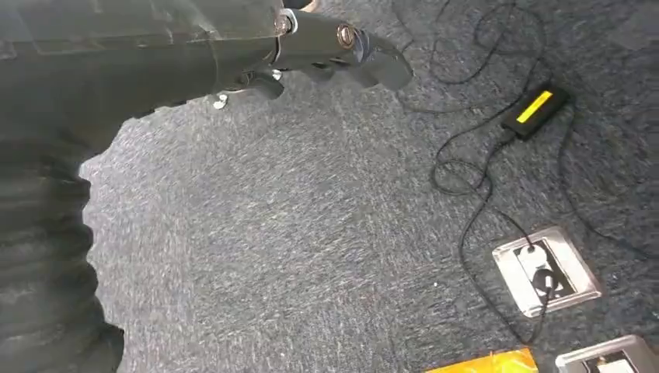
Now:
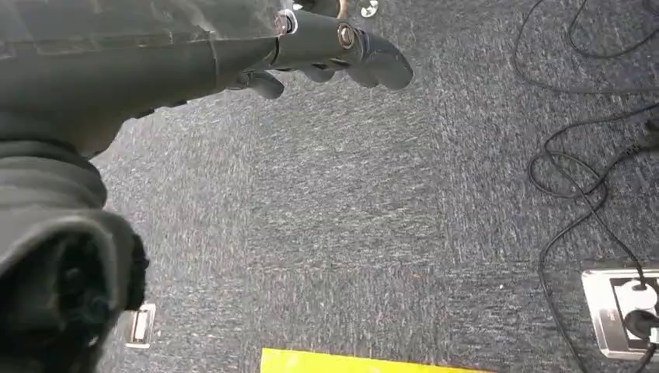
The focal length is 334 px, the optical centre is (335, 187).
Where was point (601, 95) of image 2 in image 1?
[466, 110]
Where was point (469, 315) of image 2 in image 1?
[416, 319]
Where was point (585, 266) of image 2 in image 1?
[493, 246]
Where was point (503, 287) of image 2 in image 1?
[437, 284]
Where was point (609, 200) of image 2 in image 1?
[494, 188]
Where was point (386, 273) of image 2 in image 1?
[336, 303]
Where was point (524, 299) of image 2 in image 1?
[456, 289]
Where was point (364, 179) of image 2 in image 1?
[298, 222]
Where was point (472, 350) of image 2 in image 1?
[427, 351]
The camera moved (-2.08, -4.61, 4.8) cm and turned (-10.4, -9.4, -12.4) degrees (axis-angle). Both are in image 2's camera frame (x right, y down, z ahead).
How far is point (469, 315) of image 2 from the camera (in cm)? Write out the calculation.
Match in image 1: (416, 319)
Lens distortion: small
Corrected for the turn = (416, 319) rotated by (10.4, 9.4, 12.4) degrees = (446, 277)
Shift in y = 277 − 315 = -38 px
Pixels from centre = 277 − 187 = 90 px
Depth = (focal length × move down − pixels from centre × move ahead) ÷ shift = (334 × (-4.61) − 90 × 4.8) ÷ (-38) = (-1539.74 − 432) ÷ (-38) = -1971.74 ÷ (-38) = 51.9 cm
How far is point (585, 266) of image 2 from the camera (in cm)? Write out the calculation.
Match in image 1: (493, 246)
Lens distortion: small
Corrected for the turn = (493, 246) rotated by (10.4, 9.4, 12.4) degrees = (549, 228)
Shift in y = 228 − 266 = -38 px
Pixels from centre = 228 − 187 = 41 px
Depth = (focal length × move down − pixels from centre × move ahead) ÷ shift = (334 × (-4.61) − 41 × 4.8) ÷ (-38) = (-1539.74 − 196.8) ÷ (-38) = -1736.54 ÷ (-38) = 45.7 cm
